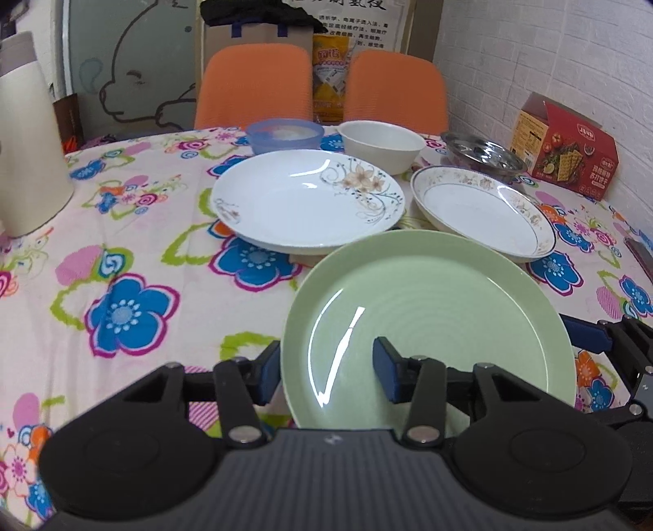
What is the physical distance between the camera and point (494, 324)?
169 mm

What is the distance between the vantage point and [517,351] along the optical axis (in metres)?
0.157

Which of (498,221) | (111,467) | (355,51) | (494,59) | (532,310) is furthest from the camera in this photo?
(355,51)

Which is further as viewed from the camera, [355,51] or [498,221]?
[355,51]

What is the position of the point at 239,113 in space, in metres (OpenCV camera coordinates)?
(-0.293, -0.475, 0.795)

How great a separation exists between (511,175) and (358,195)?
23.9 centimetres

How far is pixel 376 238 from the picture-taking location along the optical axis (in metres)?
0.184

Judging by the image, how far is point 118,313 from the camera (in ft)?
0.596

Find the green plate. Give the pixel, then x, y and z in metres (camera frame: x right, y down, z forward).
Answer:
[429, 311], at (0.054, 0.023, 0.173)

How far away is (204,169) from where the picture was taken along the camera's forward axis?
34.9cm

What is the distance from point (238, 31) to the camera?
2.725ft

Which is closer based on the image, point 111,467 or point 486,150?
point 111,467

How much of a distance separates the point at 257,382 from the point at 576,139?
2.119 ft

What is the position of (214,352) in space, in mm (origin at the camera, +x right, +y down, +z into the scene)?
(-77, 50, 175)

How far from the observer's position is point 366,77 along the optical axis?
0.821 m

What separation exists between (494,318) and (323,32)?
1242 mm

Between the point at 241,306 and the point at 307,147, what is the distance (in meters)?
0.229

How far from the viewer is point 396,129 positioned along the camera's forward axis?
396 millimetres
